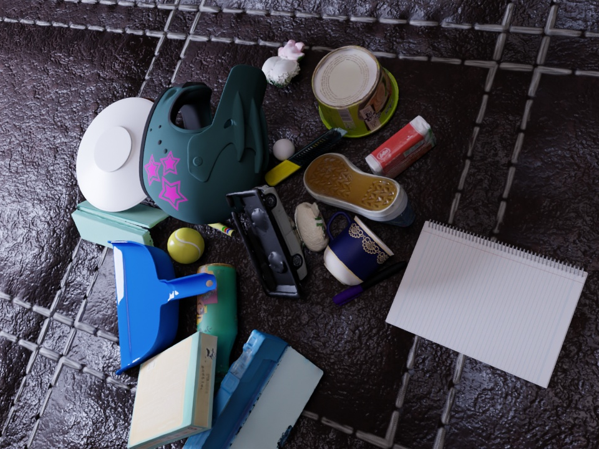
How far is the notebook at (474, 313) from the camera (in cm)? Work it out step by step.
Opposite edges: (404, 272), (567, 331)
Real size across the view ≈ 25.9 cm
Size in pixels = √((567 - 404)² + (331 - 272)²) = 173 px
Focal length ≈ 570 px
Distance from the camera = focal length · real size / size in pixels = 570 · 25.9 / 173 = 85.3 cm
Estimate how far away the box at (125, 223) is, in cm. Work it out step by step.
Opposite edges: (72, 212), (166, 218)
Real size across the view ≈ 18.3 cm
Size in pixels = √((166 - 72)² + (218 - 212)²) = 94 px
Distance from the camera = focal length · real size / size in pixels = 570 · 18.3 / 94 = 111.0 cm
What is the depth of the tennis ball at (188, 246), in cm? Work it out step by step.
Opposite edges: (166, 245), (204, 245)
Real size across the view ≈ 6.8 cm
Size in pixels = 204 - 166 = 38 px
Distance from the camera = focal length · real size / size in pixels = 570 · 6.8 / 38 = 102.0 cm
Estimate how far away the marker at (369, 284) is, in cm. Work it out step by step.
Opposite edges: (333, 303), (407, 263)
Real size across the view ≈ 13.4 cm
Size in pixels = √((407 - 333)² + (303 - 263)²) = 84 px
Distance from the camera = focal length · real size / size in pixels = 570 · 13.4 / 84 = 90.9 cm
